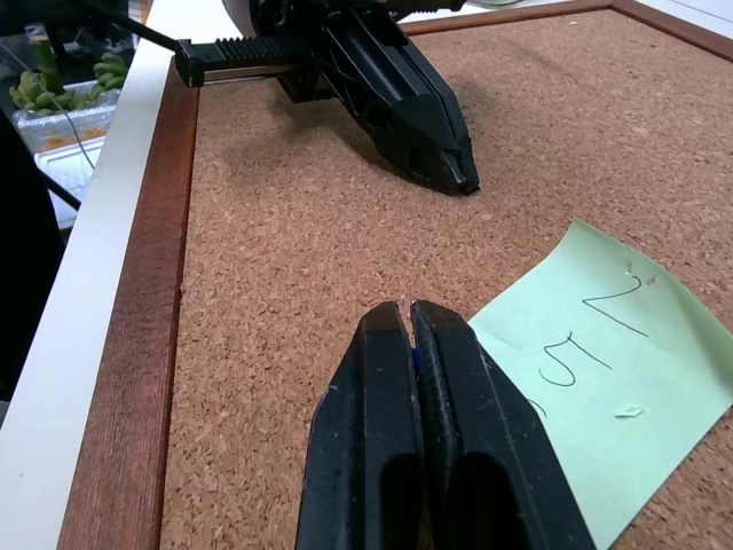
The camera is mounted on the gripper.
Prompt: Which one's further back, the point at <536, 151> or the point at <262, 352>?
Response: the point at <536, 151>

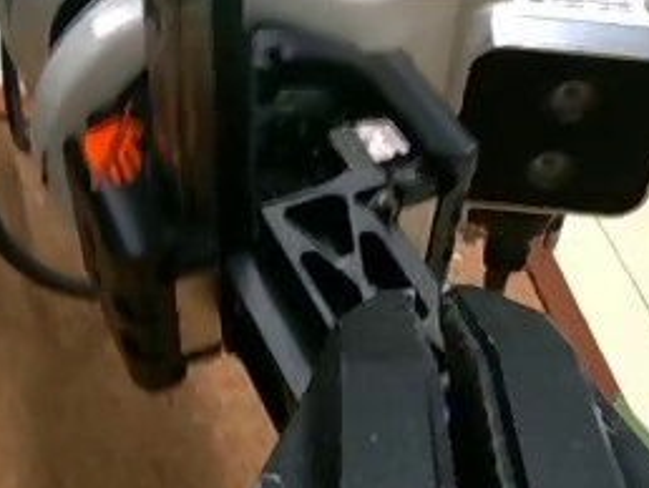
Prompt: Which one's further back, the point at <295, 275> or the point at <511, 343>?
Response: the point at <295, 275>

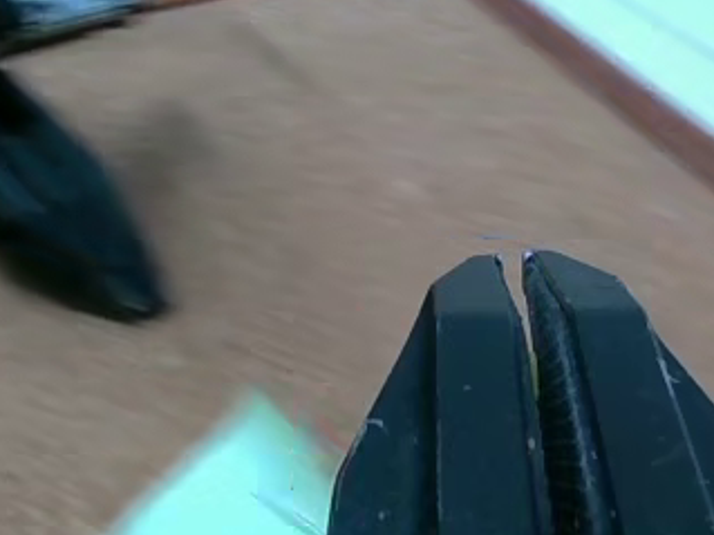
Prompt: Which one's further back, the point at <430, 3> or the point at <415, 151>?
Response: the point at <430, 3>

